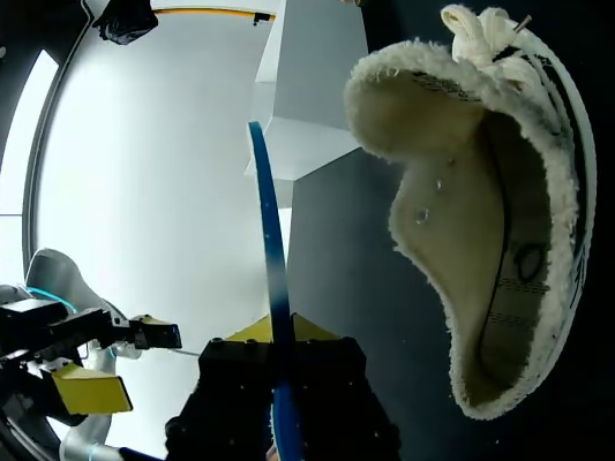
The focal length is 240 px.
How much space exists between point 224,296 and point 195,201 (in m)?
0.611

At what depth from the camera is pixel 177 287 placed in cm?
129.5

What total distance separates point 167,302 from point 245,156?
3.365 feet

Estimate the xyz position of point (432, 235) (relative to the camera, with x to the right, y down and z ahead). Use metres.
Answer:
(0.065, 0.003, 0.115)

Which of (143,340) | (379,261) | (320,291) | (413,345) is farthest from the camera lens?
(320,291)

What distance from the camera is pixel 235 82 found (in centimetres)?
128.3

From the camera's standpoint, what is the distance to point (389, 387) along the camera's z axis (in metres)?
0.229

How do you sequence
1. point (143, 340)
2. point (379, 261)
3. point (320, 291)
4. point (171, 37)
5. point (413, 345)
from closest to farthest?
point (143, 340) → point (413, 345) → point (379, 261) → point (320, 291) → point (171, 37)

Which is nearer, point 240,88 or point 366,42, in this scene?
point 366,42

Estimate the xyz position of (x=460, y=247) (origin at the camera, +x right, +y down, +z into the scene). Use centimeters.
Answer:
(8.4, 0.9, 11.4)

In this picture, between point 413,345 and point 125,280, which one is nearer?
point 413,345

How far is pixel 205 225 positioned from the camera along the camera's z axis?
52.79 inches

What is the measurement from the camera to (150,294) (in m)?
1.231

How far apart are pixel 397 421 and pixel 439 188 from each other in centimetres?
25.4

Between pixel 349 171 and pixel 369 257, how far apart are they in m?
0.143

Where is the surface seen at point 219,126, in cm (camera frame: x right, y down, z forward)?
(-51.5, -63.0, 129.8)

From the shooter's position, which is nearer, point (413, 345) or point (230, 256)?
point (413, 345)

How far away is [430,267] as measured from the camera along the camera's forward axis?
0.116 metres

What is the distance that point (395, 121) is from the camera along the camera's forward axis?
0.089 meters

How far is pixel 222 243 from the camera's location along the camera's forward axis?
1383 millimetres

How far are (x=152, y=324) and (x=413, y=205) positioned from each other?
200mm

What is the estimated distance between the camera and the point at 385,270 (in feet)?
0.897

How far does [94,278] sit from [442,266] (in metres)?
1.719
